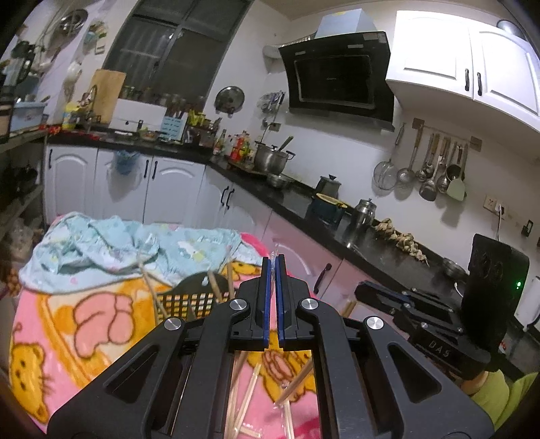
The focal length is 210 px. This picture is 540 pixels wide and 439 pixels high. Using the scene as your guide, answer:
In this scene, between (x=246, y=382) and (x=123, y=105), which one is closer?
(x=246, y=382)

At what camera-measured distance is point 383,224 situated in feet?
2.873

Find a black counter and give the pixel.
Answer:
[338, 229]

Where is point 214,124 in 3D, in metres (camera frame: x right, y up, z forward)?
(-0.531, 0.866, 1.810)

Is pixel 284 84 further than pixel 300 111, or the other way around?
pixel 284 84

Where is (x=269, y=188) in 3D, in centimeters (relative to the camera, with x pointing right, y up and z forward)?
(-0.1, 13.1, 104.0)

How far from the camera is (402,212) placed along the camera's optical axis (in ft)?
3.108

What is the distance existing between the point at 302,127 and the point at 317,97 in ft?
1.003

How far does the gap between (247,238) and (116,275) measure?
54.2cm

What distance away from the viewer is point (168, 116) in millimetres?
1563

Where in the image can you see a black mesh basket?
(188, 300)

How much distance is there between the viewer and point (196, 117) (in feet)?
5.444

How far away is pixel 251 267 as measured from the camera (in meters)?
0.635

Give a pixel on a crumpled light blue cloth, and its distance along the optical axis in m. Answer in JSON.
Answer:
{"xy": [111, 246], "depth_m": 0.415}

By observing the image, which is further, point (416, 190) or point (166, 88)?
point (166, 88)

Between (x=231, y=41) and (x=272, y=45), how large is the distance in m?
0.486

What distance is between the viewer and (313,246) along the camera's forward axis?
72.1 cm

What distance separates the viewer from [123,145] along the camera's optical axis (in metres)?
1.028

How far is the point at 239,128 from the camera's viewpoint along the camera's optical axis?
79.02 inches

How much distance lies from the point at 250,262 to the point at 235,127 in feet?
5.587
